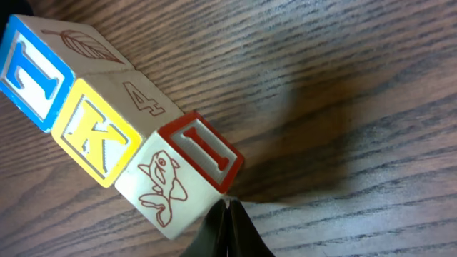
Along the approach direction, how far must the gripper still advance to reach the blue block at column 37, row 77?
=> The blue block at column 37, row 77: 7mm.
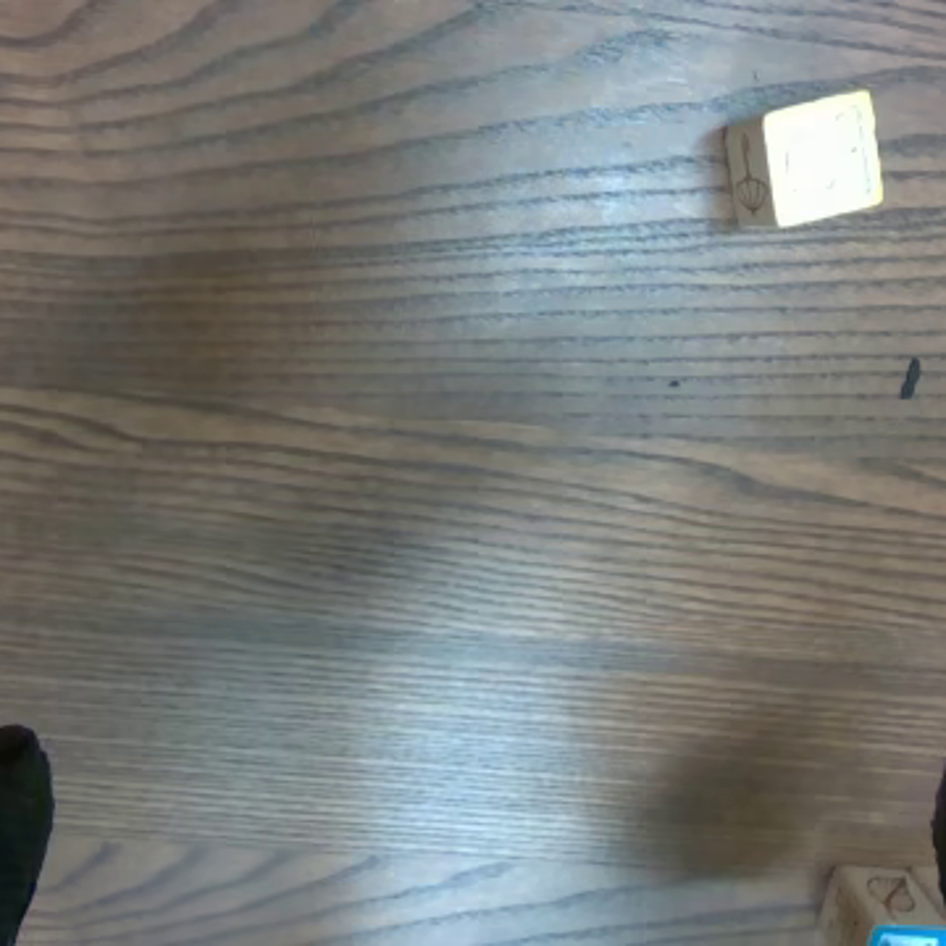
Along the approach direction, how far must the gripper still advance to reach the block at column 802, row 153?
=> The block at column 802, row 153: 168mm.
